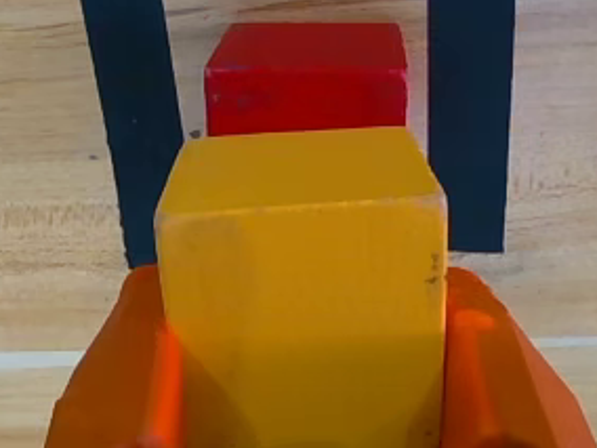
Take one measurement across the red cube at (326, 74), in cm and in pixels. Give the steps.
True size ≈ 4.0 cm
Opposite edges: (203, 80), (407, 71)
Size in pixels = √((407 - 203)² + (80 - 71)²) = 204 px
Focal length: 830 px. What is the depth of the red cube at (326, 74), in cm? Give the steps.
Distance = focal length · true size / size in pixels = 830 · 4.0 / 204 = 16.3 cm
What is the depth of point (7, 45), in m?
0.204
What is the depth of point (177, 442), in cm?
11.3
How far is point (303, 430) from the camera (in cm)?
12.6
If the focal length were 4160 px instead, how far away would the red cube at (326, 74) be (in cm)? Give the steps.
Distance = focal length · true size / size in pixels = 4160 · 4.0 / 204 = 81.6 cm
